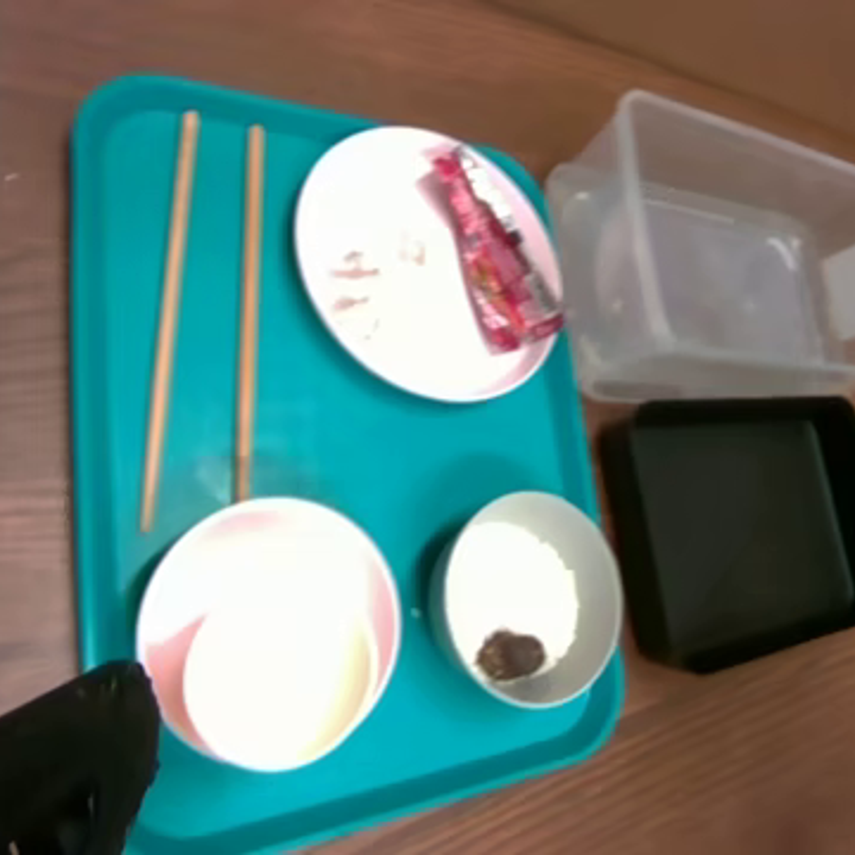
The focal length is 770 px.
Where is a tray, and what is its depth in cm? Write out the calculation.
Pixel: (369, 450)
Opposite edges: (77, 484), (576, 403)
Size in the image = √((576 - 77)² + (484 - 403)²) = 506 px
Physical size ≈ 30.3 cm
Depth = focal length · physical size / size in the image = 770 · 30.3 / 506 = 46.1 cm
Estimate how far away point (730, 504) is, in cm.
60.7
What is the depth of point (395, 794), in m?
0.41
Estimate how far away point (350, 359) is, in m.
0.46
